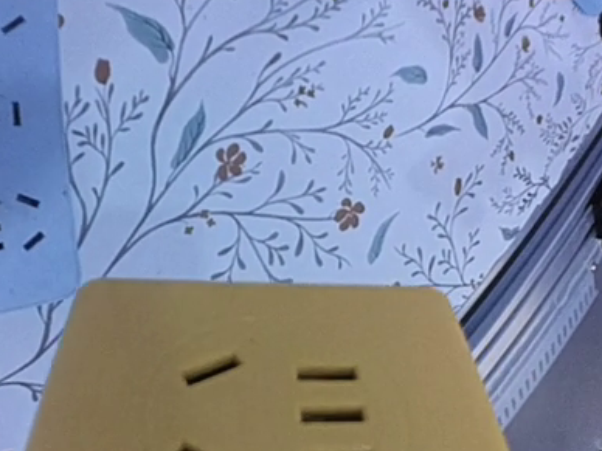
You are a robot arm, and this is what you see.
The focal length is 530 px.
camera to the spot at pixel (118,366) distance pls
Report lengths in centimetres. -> It's about 6.0 cm away.
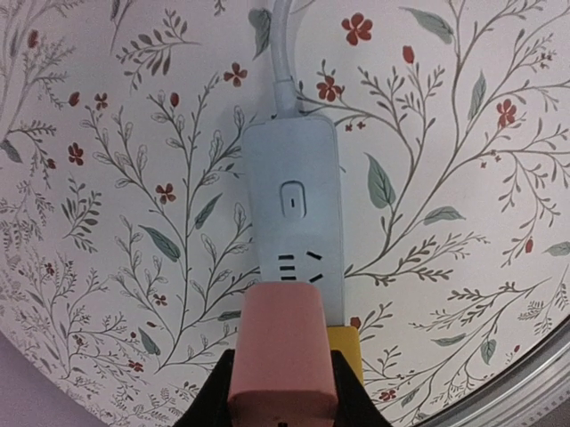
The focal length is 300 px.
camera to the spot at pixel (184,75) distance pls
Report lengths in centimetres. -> It's about 15.3 cm away.
